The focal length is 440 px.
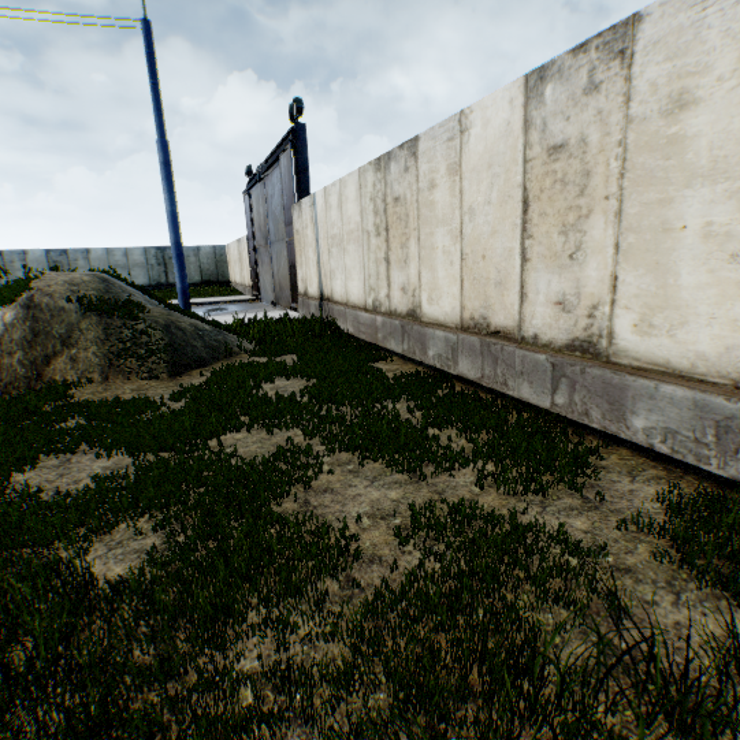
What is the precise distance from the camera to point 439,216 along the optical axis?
6.50m

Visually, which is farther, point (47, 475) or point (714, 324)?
point (47, 475)

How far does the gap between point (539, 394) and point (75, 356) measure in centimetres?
726

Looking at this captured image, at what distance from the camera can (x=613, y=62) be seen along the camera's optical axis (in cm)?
369

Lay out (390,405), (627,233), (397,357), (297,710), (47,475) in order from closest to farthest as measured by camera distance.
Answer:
1. (297,710)
2. (627,233)
3. (47,475)
4. (390,405)
5. (397,357)

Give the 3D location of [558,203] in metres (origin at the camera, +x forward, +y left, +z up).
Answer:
(4.45, -1.97, 1.74)

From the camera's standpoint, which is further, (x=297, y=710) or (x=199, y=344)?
(x=199, y=344)

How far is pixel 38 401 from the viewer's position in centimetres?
630

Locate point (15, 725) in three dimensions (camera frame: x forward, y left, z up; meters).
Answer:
(1.91, 1.47, -1.48)

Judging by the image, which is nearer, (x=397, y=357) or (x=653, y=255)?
(x=653, y=255)

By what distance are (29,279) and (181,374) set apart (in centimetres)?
294

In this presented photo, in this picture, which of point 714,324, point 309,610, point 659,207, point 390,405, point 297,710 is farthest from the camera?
point 390,405

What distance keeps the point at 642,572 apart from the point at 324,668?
1.95 metres

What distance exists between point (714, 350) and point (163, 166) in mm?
12428

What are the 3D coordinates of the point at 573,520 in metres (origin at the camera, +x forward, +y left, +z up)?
(3.18, -1.49, -1.09)

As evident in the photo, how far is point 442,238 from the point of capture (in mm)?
6519

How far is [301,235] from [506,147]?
31.8 feet

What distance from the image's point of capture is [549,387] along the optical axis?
4.90 m

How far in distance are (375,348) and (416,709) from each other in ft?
25.2

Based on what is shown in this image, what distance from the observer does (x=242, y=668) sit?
2185 millimetres

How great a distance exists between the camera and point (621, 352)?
4.03 m

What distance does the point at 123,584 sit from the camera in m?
2.64

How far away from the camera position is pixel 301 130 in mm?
14002
